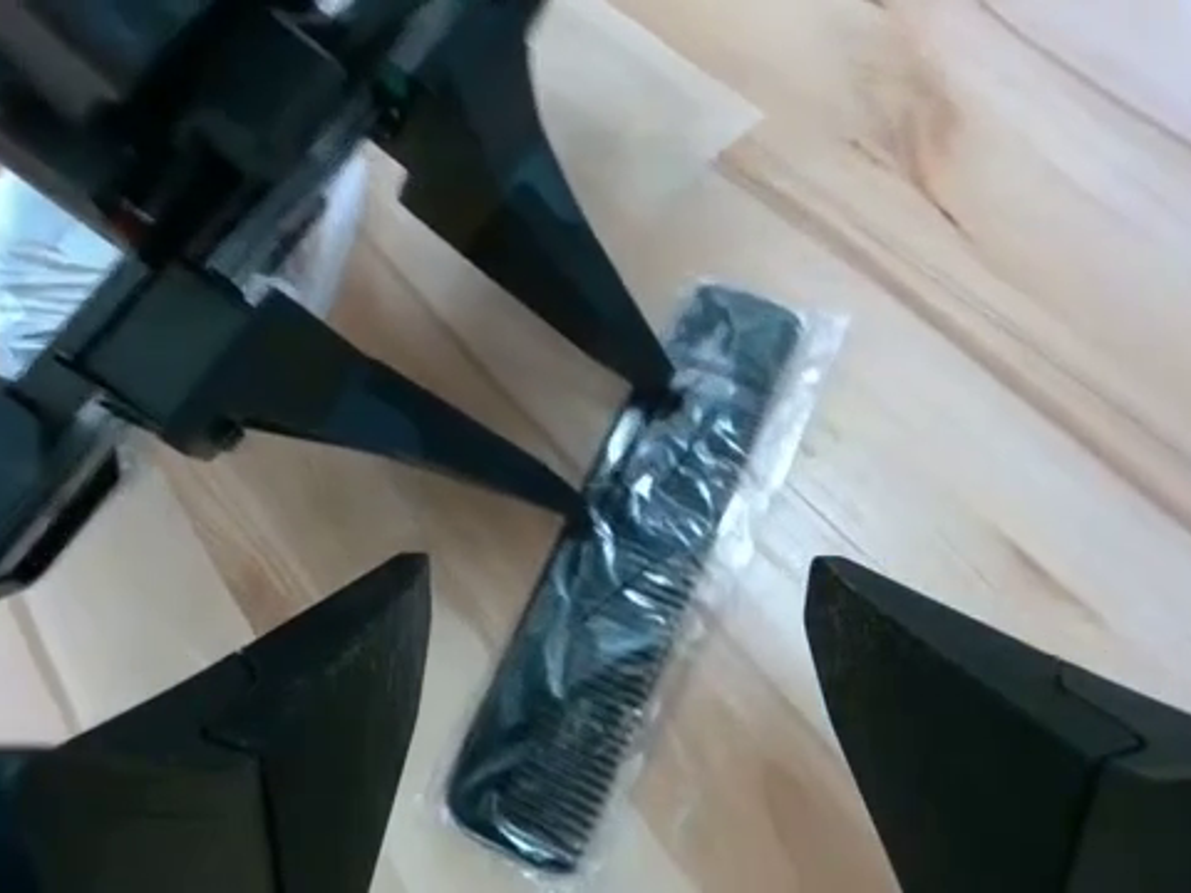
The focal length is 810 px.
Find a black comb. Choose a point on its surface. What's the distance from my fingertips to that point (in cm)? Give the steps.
Where the fingertips would meet: at (622, 586), depth ≈ 10.9 cm
Black comb: at (562, 710), depth ≈ 15.8 cm
Forward = object depth - fingertip depth = 15.8 - 10.9 = 4.9 cm
Right of the fingertips ≈ -0.7 cm
Down from the fingertips ≈ 3.3 cm
Straight-line distance = sqrt(forward^2 + right^2 + down^2) = sqrt(4.9^2 + (-0.7)^2 + 3.3^2) = 5.9 cm
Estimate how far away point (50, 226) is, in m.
0.20
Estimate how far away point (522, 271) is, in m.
0.17
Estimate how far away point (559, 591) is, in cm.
16.8
